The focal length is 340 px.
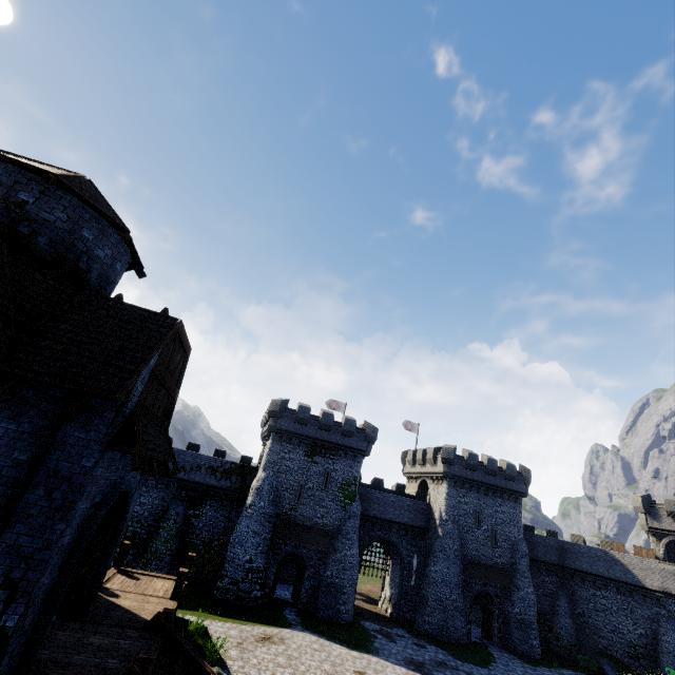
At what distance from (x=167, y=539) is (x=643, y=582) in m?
46.0

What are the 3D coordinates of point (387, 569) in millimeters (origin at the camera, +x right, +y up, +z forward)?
(5724, -26451, 38562)

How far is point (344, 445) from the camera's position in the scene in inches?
1375

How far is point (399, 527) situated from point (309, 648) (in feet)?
56.8

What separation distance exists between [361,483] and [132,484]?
33105 millimetres

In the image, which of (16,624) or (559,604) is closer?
(16,624)

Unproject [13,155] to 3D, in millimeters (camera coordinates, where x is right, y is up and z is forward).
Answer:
(-10653, 5976, 11086)

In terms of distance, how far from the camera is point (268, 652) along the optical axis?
65.5 feet

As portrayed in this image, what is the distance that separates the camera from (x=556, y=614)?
36.2 m

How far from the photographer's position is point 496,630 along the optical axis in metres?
33.0

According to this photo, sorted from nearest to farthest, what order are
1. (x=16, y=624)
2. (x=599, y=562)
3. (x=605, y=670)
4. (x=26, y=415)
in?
1. (x=16, y=624)
2. (x=26, y=415)
3. (x=605, y=670)
4. (x=599, y=562)

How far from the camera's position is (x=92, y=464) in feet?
25.8

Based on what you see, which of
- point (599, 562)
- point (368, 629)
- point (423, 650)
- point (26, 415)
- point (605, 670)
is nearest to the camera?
point (26, 415)

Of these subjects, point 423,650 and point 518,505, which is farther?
point 518,505

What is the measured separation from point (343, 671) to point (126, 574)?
1412 centimetres

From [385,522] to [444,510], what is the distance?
6.45 metres

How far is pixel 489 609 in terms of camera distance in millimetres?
34469

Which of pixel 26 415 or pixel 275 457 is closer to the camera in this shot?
pixel 26 415

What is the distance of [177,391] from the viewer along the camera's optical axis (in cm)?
1391

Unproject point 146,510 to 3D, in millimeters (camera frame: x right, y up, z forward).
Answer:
(-17733, -16072, 31266)

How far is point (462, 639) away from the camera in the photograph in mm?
31016

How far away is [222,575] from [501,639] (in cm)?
2776

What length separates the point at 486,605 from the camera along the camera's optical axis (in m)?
34.6
